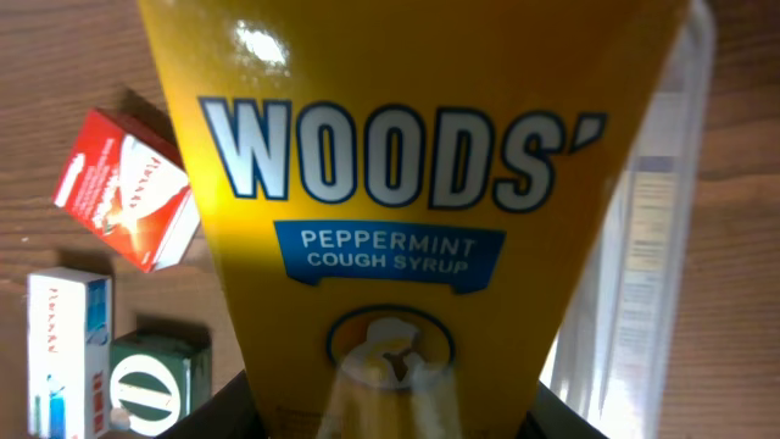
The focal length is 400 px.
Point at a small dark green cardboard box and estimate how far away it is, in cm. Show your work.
Position in the image: (161, 365)
Opposite edges: (110, 384), (210, 384)
Size in the image = 210 - 110 = 100 px
Physical size ≈ 6.5 cm
Depth = focal length * physical size / size in the image = 400 * 6.5 / 100 = 26.0 cm
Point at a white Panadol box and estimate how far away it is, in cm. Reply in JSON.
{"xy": [68, 298], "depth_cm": 26.5}
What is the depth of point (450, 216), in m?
0.049
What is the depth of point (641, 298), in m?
0.213
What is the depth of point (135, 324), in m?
0.287
